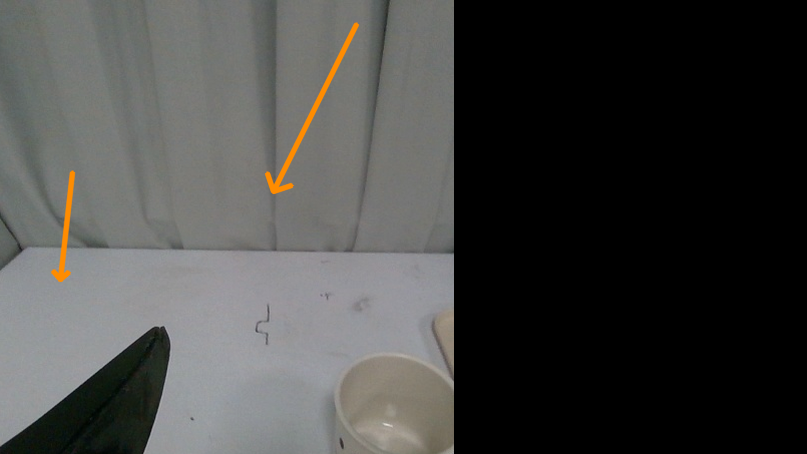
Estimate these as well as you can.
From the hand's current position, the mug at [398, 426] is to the right.
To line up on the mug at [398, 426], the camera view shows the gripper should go down.
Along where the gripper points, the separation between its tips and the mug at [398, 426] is 154 mm.
